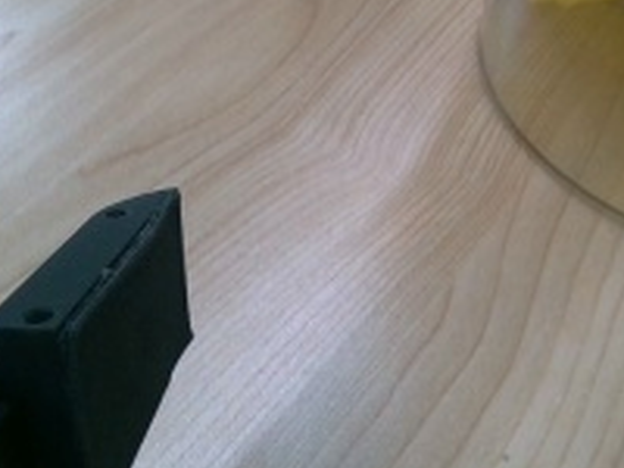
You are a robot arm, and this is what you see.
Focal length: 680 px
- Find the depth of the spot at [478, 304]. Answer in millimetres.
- 164 mm
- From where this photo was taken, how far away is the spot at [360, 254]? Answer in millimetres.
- 171 mm
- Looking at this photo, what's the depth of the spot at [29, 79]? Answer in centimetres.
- 20.1 cm
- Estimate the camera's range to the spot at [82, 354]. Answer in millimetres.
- 70 mm
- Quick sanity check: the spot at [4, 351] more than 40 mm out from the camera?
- yes
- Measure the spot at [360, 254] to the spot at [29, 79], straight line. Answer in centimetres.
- 11.1 cm
